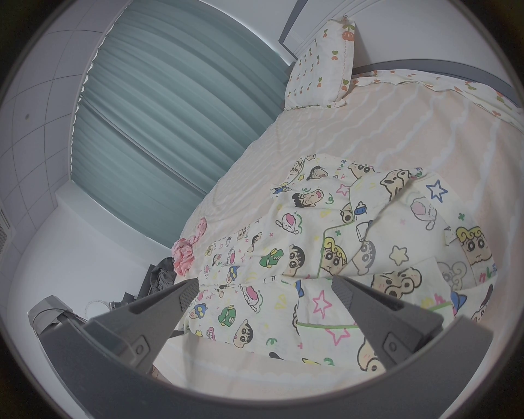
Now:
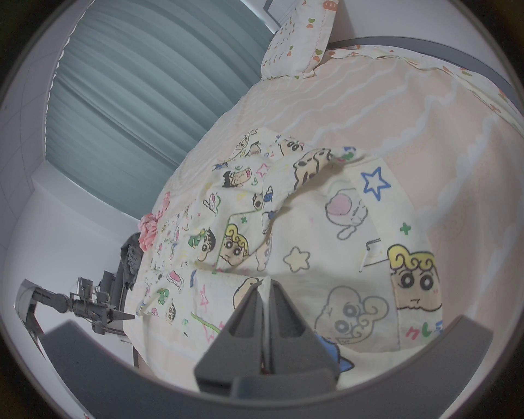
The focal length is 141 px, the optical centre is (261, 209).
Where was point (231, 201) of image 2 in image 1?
[313, 219]
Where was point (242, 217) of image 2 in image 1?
[336, 231]
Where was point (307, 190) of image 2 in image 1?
[394, 201]
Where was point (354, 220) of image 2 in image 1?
[431, 217]
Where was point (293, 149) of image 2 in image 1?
[365, 171]
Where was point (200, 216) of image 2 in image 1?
[273, 236]
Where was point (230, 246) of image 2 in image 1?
[330, 257]
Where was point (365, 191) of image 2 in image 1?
[432, 197]
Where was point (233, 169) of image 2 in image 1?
[301, 191]
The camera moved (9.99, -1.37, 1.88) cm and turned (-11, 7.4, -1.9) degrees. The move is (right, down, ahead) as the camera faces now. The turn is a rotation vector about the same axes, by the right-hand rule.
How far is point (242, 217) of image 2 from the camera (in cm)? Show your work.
Same point in image 1: (336, 231)
Lens distortion: too large to triangulate
Depth by eye ≈ 16.9 cm
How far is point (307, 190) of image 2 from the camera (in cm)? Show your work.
Same point in image 1: (394, 201)
Lens distortion: too large to triangulate
Depth by eye ≈ 13.9 cm
